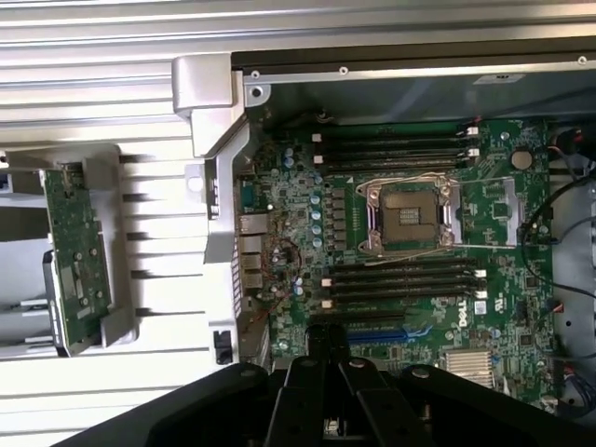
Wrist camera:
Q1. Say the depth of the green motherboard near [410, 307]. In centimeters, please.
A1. About 36.2 centimeters.

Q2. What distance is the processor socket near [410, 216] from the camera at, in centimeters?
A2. 35.7 centimeters.

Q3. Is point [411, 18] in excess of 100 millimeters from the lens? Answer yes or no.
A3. Yes

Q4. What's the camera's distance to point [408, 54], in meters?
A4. I'd estimate 0.206 meters.

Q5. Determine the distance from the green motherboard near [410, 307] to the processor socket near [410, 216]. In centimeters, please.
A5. Around 9.0 centimeters, point to point.

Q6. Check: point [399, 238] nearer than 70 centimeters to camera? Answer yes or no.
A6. Yes

